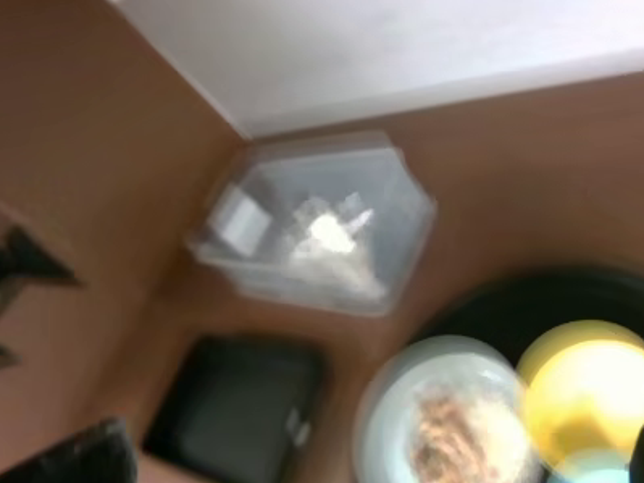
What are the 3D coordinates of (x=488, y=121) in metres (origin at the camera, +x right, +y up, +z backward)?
(0.240, 0.172, -0.739)

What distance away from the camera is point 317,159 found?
768 mm

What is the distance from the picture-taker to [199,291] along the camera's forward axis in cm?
95.6

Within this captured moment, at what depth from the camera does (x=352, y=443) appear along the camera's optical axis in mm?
571

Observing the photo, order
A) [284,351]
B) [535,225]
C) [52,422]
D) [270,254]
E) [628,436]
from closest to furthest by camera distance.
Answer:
[628,436] → [535,225] → [284,351] → [270,254] → [52,422]

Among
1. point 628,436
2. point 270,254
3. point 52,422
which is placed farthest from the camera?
point 52,422

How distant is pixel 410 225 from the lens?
710 mm

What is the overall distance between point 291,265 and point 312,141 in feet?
1.30

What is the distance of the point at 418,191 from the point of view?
0.70m

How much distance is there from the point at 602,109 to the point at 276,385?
1.792 ft

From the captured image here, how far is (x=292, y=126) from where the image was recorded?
1.09m

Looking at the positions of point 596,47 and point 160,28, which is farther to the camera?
point 160,28

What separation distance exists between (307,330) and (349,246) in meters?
0.13

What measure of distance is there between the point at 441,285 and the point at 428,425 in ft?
0.60

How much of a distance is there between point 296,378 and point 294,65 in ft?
1.77

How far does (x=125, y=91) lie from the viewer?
1.01 metres

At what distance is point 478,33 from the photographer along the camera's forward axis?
0.69 meters

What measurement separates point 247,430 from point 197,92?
2.372ft

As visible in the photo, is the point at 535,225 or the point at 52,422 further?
the point at 52,422

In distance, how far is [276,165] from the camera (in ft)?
2.77

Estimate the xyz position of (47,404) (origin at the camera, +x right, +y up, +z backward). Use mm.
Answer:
(-466, -280, -938)

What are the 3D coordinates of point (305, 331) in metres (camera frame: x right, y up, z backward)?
(-0.021, -0.124, -0.724)

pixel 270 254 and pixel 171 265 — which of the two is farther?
pixel 171 265
